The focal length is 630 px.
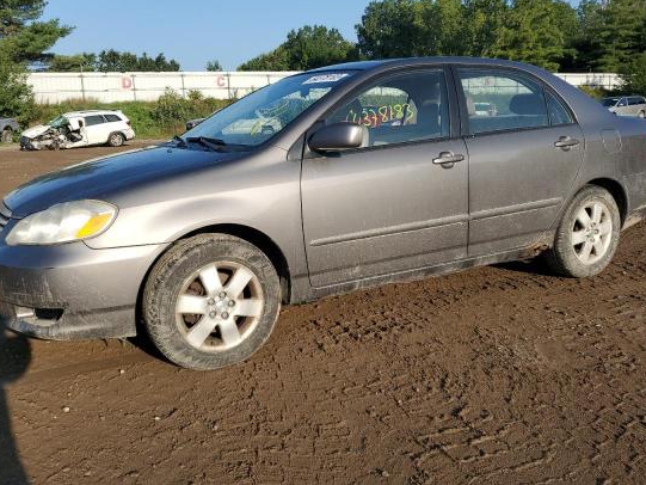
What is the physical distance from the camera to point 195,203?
10.6 feet

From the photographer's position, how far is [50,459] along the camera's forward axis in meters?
2.57

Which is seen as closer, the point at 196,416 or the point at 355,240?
the point at 196,416

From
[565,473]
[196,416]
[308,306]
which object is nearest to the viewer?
[565,473]

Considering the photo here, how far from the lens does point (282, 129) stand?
362 centimetres

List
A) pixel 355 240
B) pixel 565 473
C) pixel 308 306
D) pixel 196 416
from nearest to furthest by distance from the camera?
pixel 565 473 < pixel 196 416 < pixel 355 240 < pixel 308 306

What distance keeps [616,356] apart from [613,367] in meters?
0.15

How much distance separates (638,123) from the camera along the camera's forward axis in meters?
4.95

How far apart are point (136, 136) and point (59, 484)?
3507 cm

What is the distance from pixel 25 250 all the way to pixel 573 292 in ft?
11.7

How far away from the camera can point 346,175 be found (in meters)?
3.60

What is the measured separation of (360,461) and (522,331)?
5.55 feet

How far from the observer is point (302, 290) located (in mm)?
3601

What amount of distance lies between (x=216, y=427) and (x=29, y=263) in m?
1.23

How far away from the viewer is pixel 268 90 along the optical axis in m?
4.47

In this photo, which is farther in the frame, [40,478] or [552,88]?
[552,88]

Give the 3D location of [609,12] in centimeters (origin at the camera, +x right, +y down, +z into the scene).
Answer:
(2858, -2292, 6201)

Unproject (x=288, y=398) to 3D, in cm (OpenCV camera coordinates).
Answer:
(-17, 76, 304)

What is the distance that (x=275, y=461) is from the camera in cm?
252

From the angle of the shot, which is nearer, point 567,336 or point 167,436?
point 167,436

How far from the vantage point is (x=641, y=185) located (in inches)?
192

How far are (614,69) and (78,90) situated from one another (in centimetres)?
4995

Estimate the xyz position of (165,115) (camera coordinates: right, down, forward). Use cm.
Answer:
(-997, -804, 3957)
